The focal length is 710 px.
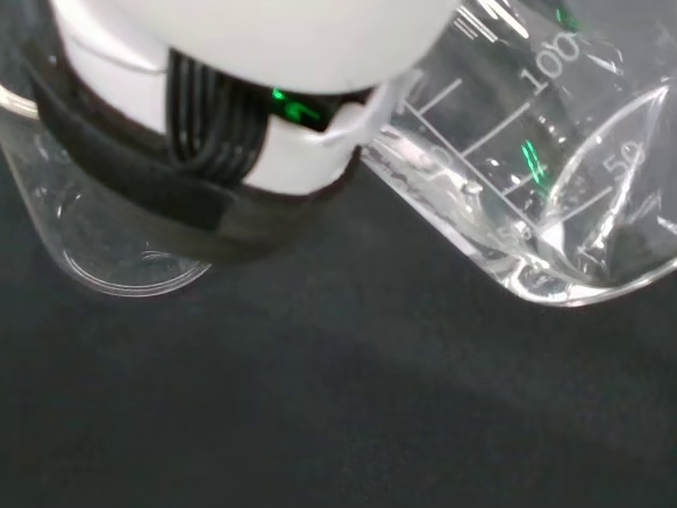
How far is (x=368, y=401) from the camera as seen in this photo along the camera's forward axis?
239 mm

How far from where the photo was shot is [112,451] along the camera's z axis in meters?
0.218

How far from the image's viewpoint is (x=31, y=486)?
8.24 inches

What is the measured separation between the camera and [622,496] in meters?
0.239

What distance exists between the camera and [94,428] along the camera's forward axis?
0.220 meters

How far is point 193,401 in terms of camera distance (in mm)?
229

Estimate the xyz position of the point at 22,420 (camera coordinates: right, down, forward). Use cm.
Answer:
(-9.6, 5.1, 21.8)

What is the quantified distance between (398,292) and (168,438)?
9.5cm

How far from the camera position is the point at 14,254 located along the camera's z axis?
242mm

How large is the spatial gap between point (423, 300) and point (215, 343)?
7.7 cm

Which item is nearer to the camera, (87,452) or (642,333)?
(87,452)

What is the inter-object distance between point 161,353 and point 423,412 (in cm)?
9.0

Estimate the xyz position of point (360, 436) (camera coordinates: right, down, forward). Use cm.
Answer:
(0.7, 6.0, 23.3)

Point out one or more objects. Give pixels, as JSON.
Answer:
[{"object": "beaker", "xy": [556, 155]}]

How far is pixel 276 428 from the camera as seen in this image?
0.229 m

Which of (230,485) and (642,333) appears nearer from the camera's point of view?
(230,485)

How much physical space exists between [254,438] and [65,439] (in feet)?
0.186
